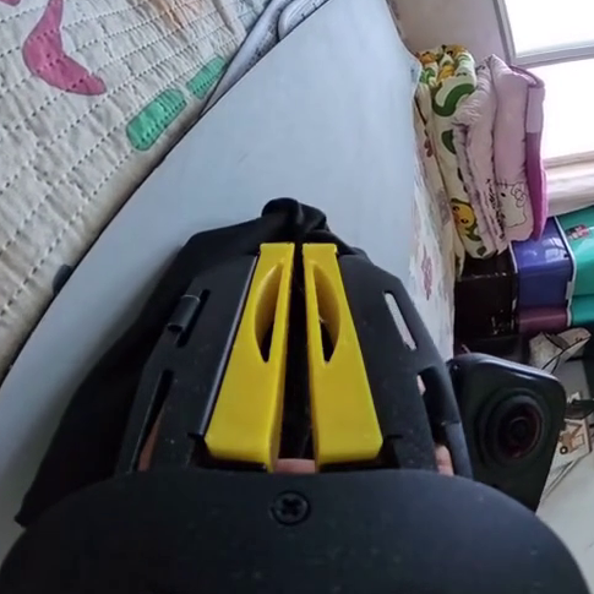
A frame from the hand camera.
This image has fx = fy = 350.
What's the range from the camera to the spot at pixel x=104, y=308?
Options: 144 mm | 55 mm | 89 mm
144 mm
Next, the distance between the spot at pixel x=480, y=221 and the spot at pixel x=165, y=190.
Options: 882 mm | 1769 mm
1769 mm
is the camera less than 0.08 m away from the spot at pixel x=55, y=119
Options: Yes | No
No
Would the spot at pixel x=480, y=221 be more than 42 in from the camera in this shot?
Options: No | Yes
Yes
